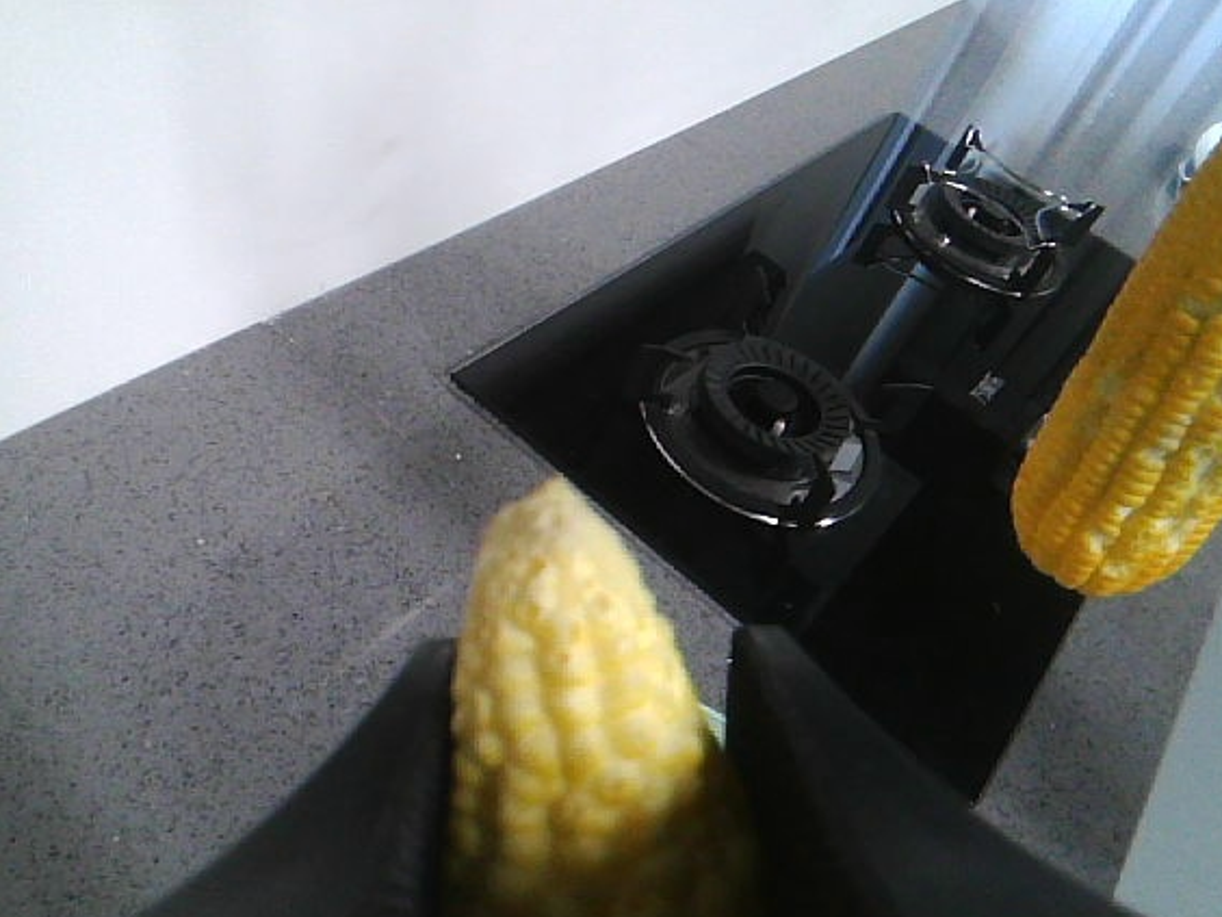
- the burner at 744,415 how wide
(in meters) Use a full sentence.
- The burner at 744,415 has a width of 0.172 m.
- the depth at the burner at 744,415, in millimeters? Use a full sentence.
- Measured from the camera, the burner at 744,415 is 716 mm away.
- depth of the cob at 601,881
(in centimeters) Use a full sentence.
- Relative to the camera, the cob at 601,881 sits at a depth of 8.7 cm.
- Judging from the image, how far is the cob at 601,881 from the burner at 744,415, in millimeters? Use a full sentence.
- The cob at 601,881 and the burner at 744,415 sit about 638 mm from each other.
